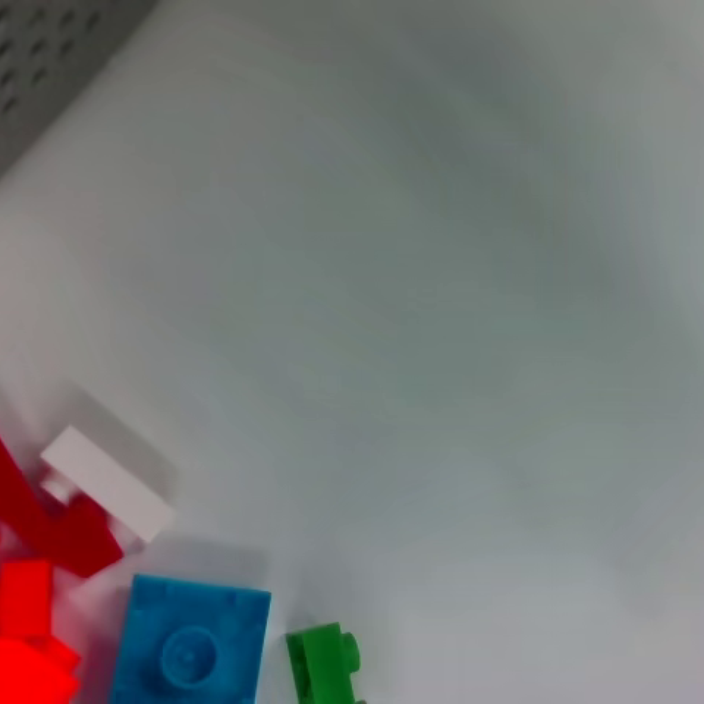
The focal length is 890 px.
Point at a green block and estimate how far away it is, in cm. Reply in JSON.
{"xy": [317, 665], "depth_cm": 20.6}
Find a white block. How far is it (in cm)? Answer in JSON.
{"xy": [109, 486], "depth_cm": 20.3}
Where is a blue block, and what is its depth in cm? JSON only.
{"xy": [194, 651], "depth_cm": 20.3}
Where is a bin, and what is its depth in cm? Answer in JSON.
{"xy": [2, 88], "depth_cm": 18.8}
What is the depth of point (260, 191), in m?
0.252
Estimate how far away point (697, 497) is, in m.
0.268
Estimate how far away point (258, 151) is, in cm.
25.6
